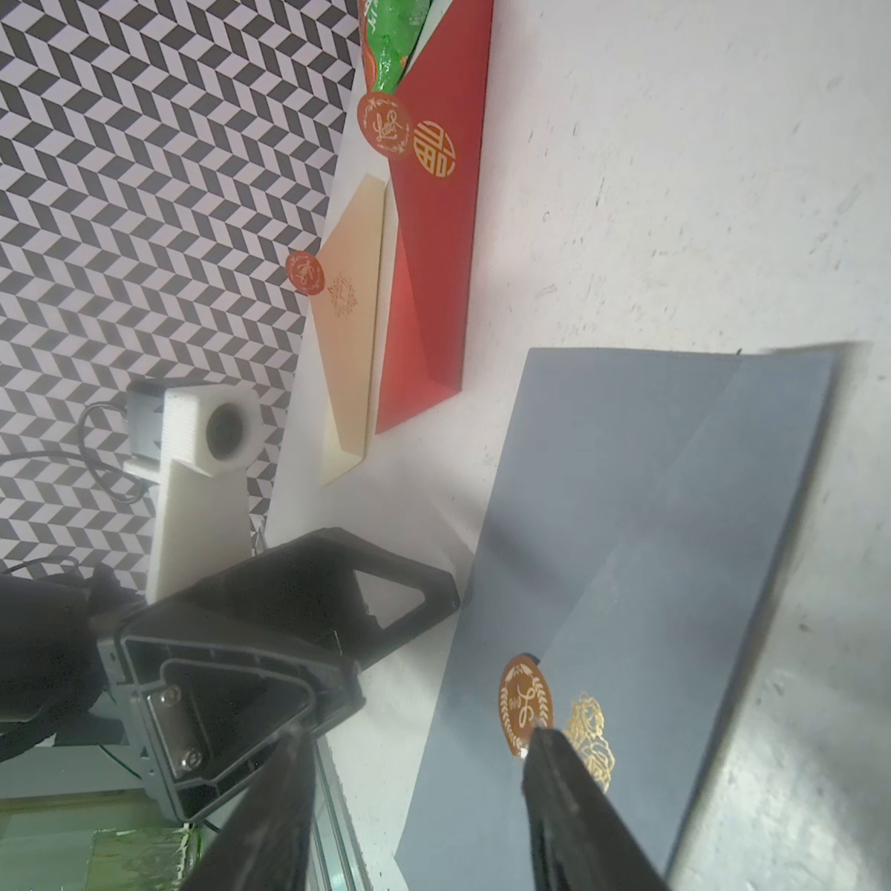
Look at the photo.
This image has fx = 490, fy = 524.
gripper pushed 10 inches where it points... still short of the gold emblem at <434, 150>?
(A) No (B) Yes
(A) No
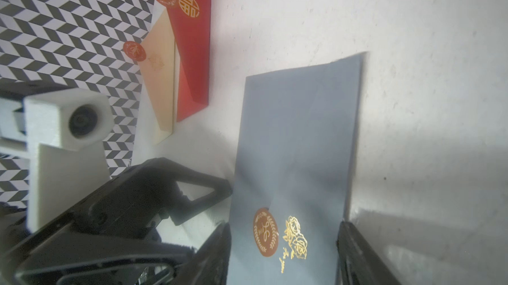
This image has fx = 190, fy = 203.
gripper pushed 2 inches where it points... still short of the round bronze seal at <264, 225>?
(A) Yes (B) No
(B) No
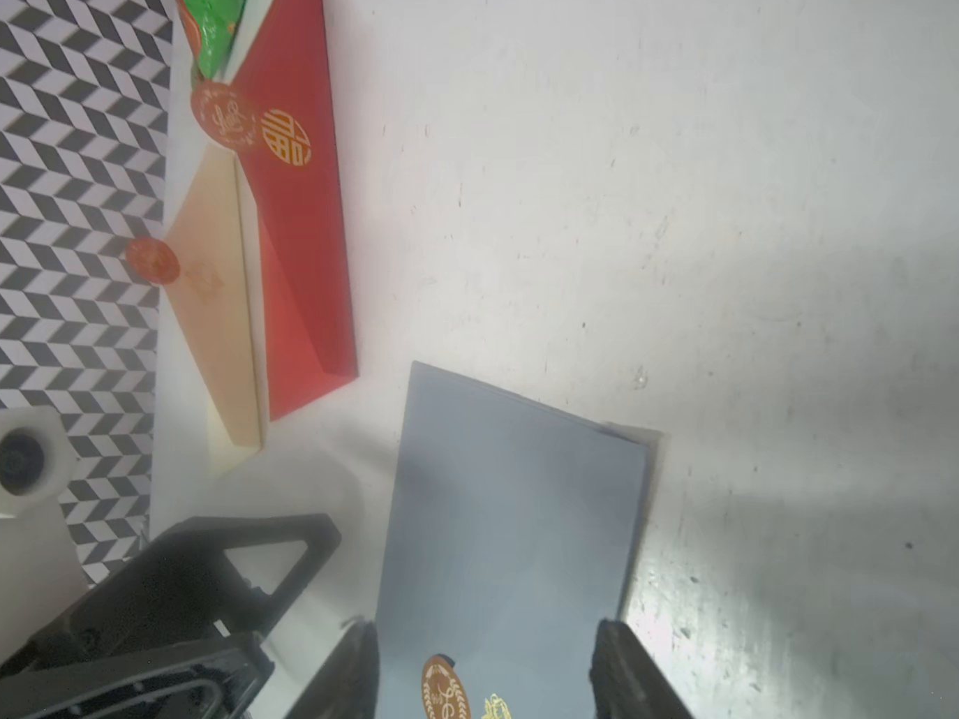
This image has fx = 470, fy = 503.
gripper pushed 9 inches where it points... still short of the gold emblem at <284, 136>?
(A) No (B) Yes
(A) No
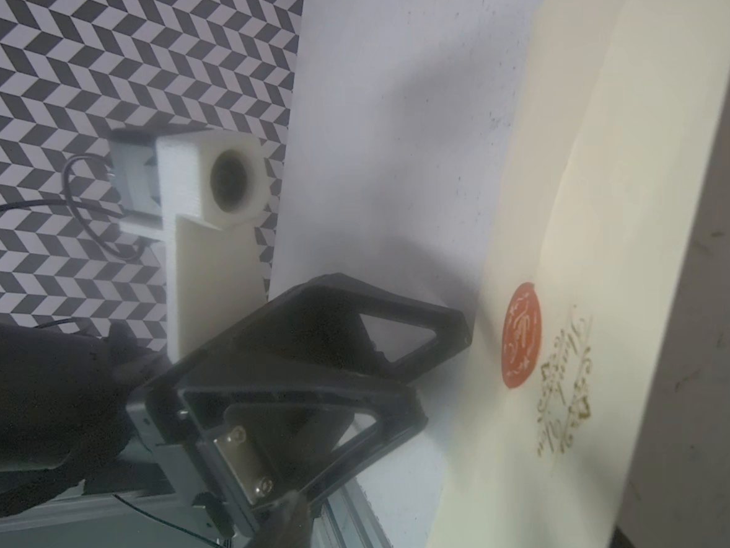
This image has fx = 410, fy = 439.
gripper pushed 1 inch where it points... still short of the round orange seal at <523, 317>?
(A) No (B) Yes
(B) Yes
